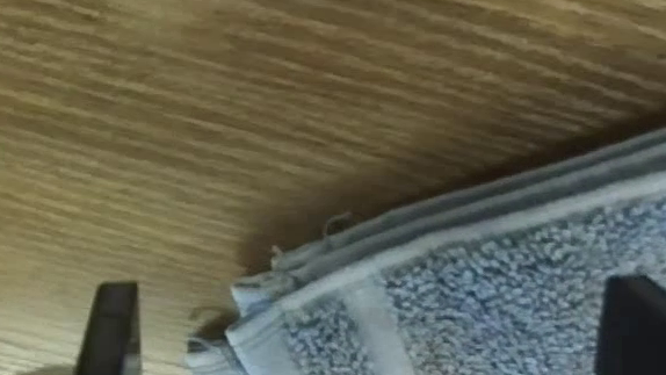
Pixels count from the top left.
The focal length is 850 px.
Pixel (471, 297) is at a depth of 20.8 centimetres.
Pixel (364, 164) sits 20.7 centimetres from the camera.
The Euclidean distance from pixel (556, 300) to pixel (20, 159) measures 13.3 centimetres.
